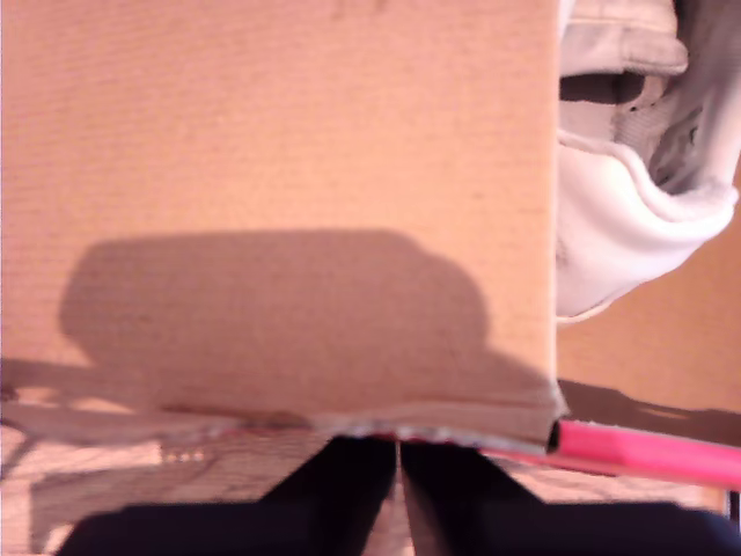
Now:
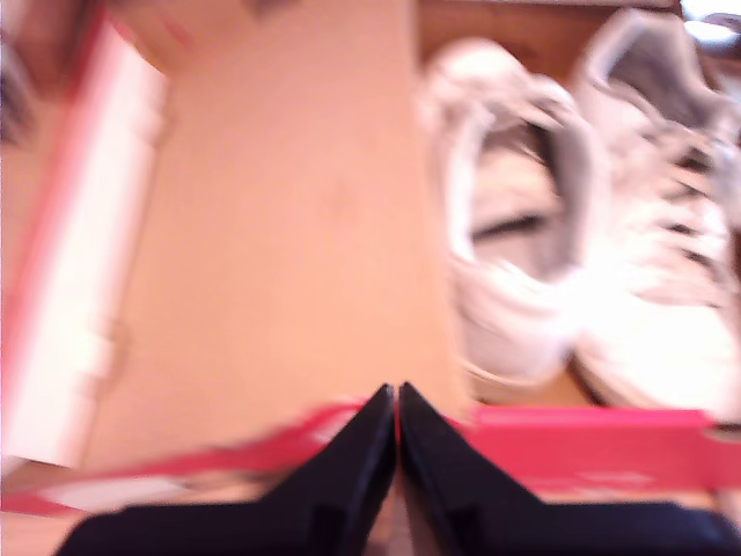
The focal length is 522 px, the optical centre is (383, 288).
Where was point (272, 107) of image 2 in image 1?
out of view
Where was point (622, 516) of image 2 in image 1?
on the gripper
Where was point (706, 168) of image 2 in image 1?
out of view
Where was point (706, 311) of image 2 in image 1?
out of view
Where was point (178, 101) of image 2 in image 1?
out of view
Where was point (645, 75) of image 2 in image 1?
out of view
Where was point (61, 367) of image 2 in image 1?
out of view
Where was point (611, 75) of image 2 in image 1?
out of view
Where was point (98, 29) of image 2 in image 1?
out of view
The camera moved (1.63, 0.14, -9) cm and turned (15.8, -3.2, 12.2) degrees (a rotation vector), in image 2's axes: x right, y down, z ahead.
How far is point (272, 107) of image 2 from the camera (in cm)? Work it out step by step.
Match in image 1: out of view, so can't triangulate
Estimated depth: about 32.4 cm
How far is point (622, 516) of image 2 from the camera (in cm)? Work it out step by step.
Match in image 1: it moves with the camera, so can't triangulate
Estimated depth: about 5.5 cm
